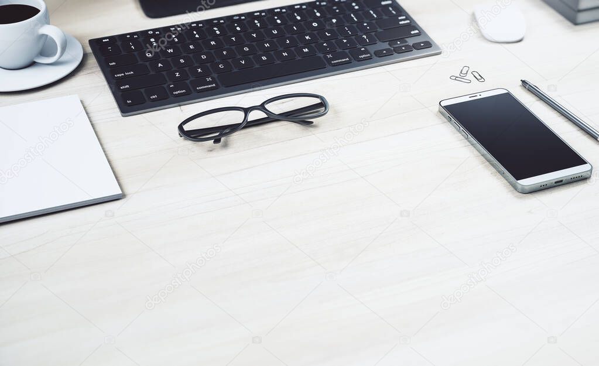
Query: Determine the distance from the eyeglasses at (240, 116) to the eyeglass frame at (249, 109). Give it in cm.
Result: 1.8 cm
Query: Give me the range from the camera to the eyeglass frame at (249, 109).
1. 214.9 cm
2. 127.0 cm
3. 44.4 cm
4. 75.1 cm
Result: 4
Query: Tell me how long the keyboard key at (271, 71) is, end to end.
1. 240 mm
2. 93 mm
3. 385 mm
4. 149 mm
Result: 2
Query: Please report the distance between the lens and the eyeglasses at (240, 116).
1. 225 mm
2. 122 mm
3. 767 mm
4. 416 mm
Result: 3
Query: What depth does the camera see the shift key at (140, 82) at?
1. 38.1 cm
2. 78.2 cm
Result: 2
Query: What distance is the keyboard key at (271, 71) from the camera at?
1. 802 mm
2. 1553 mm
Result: 1
